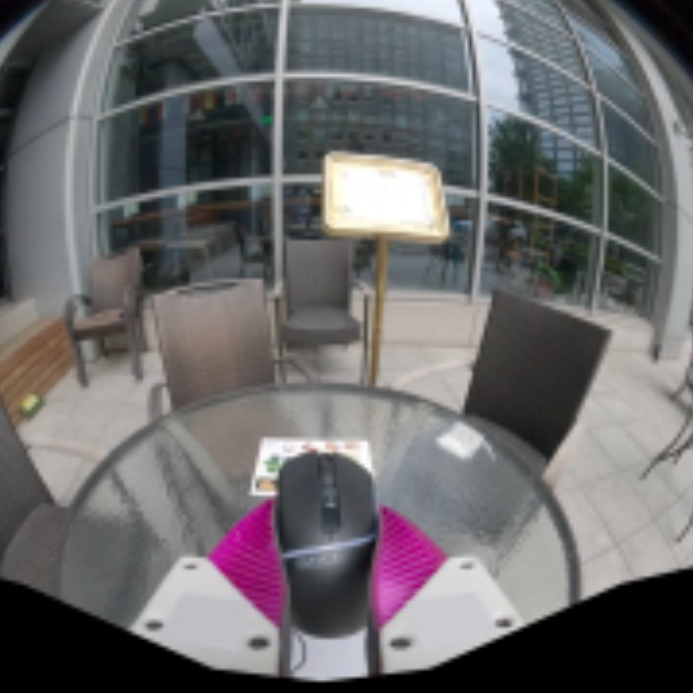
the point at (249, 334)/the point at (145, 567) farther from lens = the point at (249, 334)
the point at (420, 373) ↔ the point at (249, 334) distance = 0.75 metres
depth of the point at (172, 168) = 2.41 metres
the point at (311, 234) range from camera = 2.76 metres
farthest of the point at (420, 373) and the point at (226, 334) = the point at (226, 334)
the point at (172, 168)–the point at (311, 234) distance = 1.43 metres
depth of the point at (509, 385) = 1.18 metres
